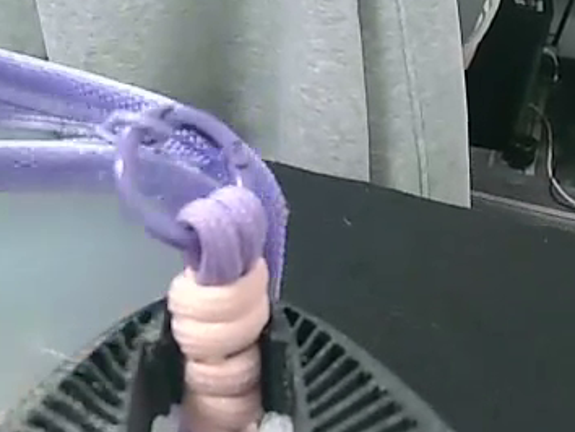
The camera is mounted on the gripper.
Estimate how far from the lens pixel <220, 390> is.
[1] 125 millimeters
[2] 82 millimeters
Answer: [1] 125 millimeters
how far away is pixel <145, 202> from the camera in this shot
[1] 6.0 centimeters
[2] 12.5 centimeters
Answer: [2] 12.5 centimeters
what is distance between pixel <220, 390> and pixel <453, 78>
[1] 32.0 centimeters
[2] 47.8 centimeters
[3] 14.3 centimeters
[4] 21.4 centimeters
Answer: [2] 47.8 centimeters
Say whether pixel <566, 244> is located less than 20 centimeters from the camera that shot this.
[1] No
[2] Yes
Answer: [1] No
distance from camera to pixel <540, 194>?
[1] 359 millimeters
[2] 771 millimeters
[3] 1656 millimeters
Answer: [3] 1656 millimeters
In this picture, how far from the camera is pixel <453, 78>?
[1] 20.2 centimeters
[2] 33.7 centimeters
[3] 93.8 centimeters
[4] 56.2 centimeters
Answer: [4] 56.2 centimeters
